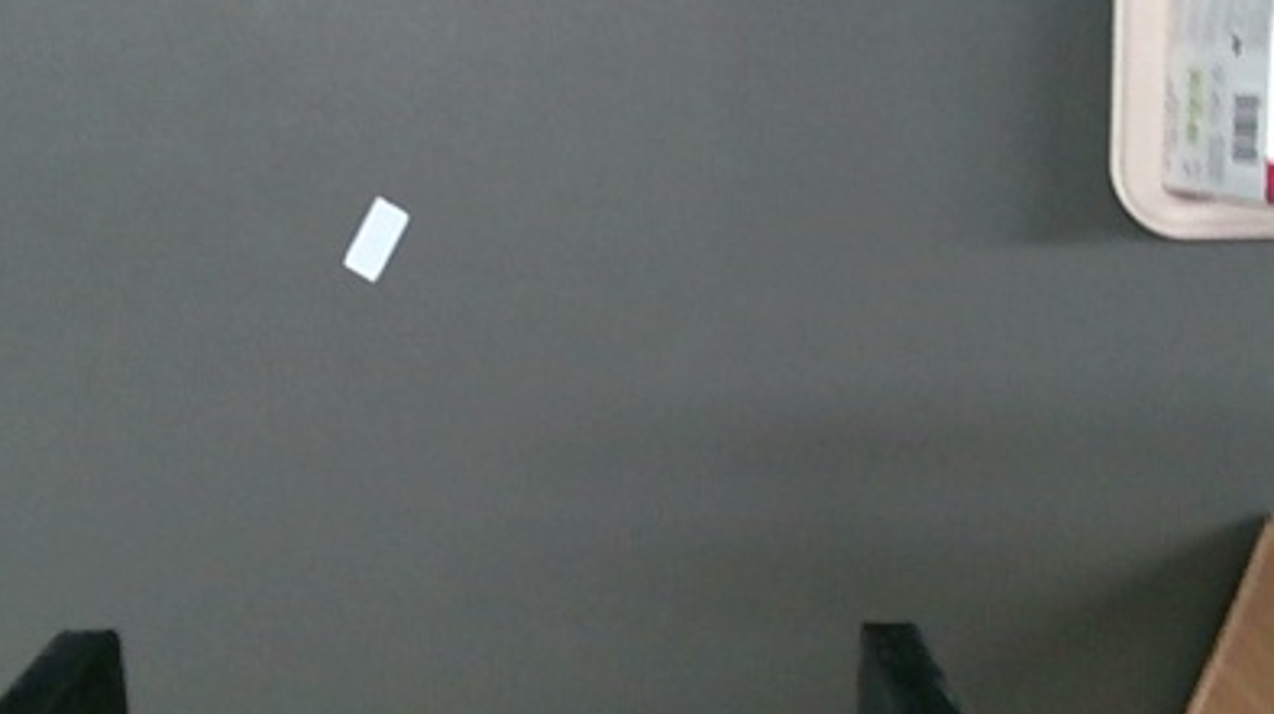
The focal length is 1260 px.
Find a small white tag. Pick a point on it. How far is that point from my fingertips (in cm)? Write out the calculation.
Where the fingertips would meet: at (481, 635), depth ~ 16.3 cm
Small white tag: at (376, 243), depth ~ 60.0 cm
Ahead = object depth - fingertip depth = 60.0 - 16.3 = 43.7 cm
Right of the fingertips ~ -8.3 cm
Down from the fingertips ~ -4.7 cm
Straight-line distance = sqrt(ahead**2 + right**2 + down**2) = sqrt(43.7**2 + (-8.3)**2 + (-4.7)**2) = 44.7 cm
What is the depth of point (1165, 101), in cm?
58.4
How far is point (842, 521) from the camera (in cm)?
60.9
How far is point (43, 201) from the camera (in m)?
0.602
